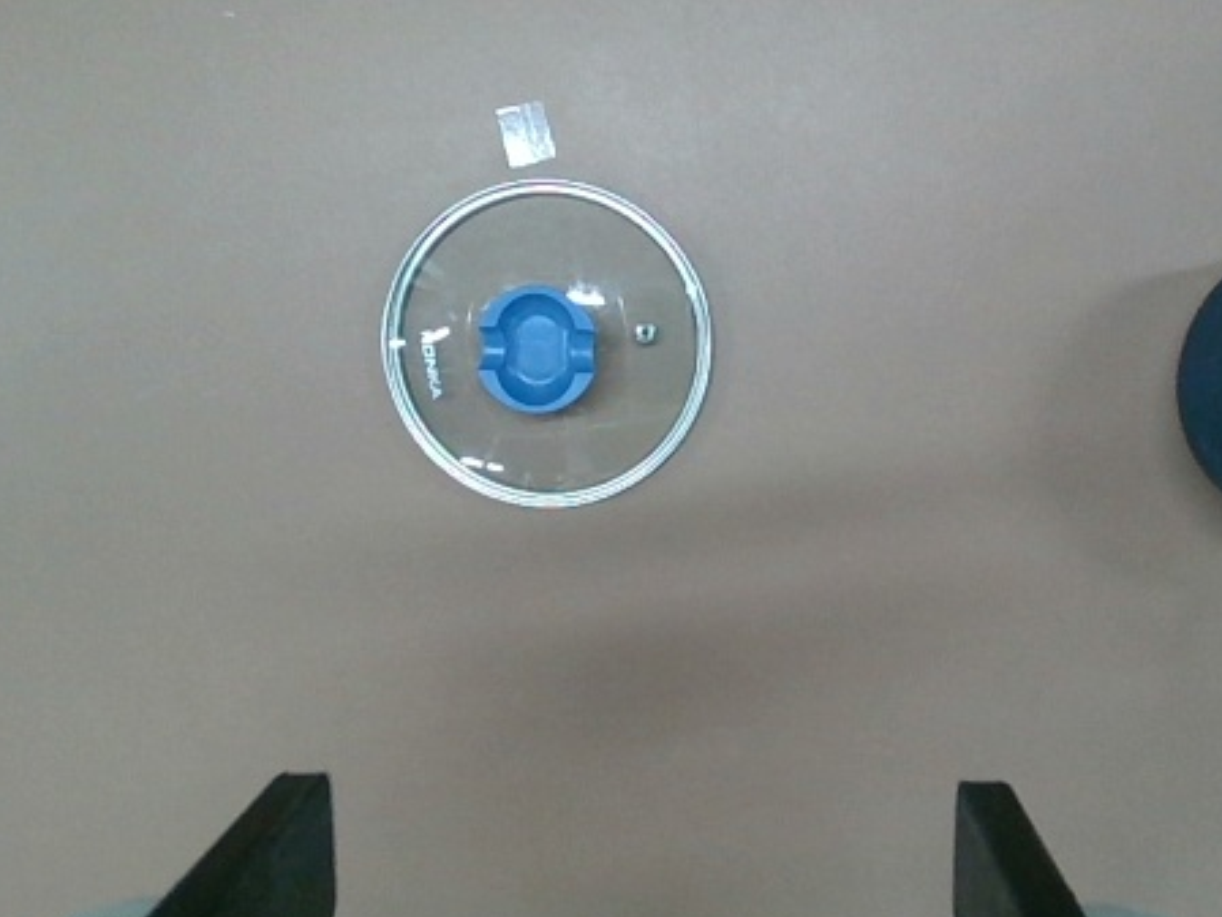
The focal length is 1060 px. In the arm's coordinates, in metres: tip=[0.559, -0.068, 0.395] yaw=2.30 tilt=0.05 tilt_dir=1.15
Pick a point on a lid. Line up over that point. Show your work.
Lid: at (548, 336)
Where the gripper would land: (680, 416)
Offset right in the picture ≈ -0.061 m
Offset up in the picture ≈ 0.047 m
Picture right, in the arm's axes = (cos(yaw), sin(yaw)) = (cos(2.30), sin(2.30)) = (-0.666, 0.746)
Picture up, in the arm's axes = (-sin(yaw), cos(yaw)) = (-0.746, -0.666)
Move = offset right × picture right + offset up × picture up = -0.061 × (-0.666, 0.746) + 0.047 × (-0.746, -0.666) = (0.006, -0.077) m
Target = tip + move = (0.559, -0.068) + (0.006, -0.077) = (0.565, -0.145) m
Distance to move = √(0.006² + (-0.077)²) = 0.077 m
Lined up to begin with (within 0.02 m)? 0.077 ≥ 0.02, so no
